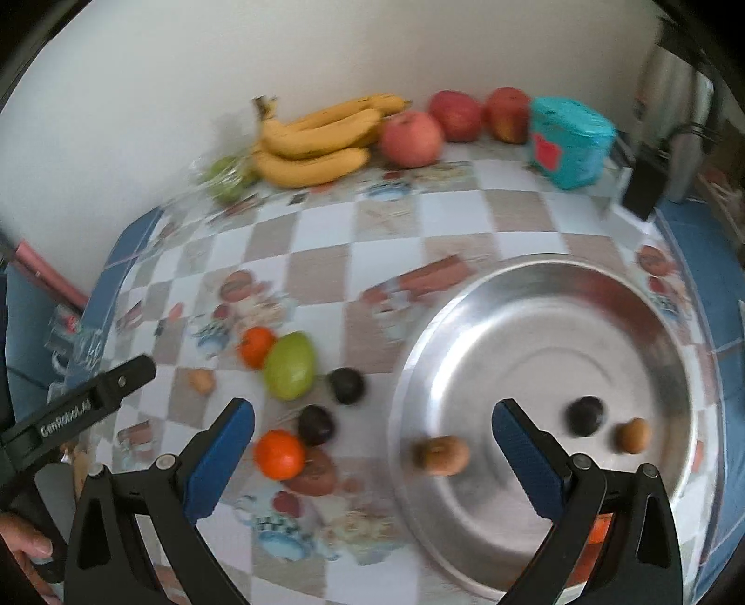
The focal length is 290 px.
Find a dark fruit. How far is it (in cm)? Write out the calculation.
Location: (348, 383)
Endpoints: (341, 367), (355, 402)
Size in the image = √((355 - 341)² + (402 - 367)²) = 38 px
Actual size ≈ 2.6 cm
Depth = focal length · actual size / size in the image = 290 · 2.6 / 38 = 19.8 cm
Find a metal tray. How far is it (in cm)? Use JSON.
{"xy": [547, 330], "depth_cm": 18.3}
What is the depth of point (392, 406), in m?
0.160
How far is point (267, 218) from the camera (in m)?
0.319
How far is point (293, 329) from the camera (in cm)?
24.1
